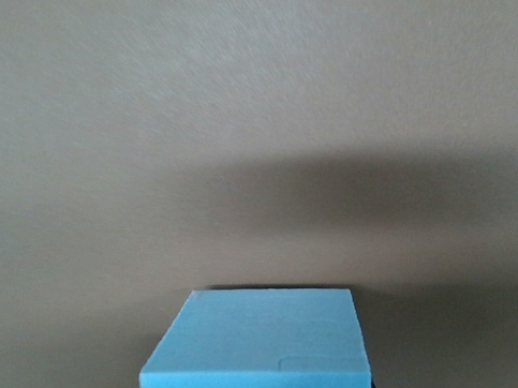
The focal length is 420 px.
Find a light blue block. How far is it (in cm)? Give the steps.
Position in the image: (254, 383)
Endpoints: (139, 380), (370, 380)
Span in the image = 370 - 139 = 231 px
Actual span ~ 5.9 cm
Depth = focal length * actual span / span in the image = 420 * 5.9 / 231 = 10.7 cm
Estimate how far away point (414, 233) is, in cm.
16.2
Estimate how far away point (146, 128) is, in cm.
15.9
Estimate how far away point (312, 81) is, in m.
0.151
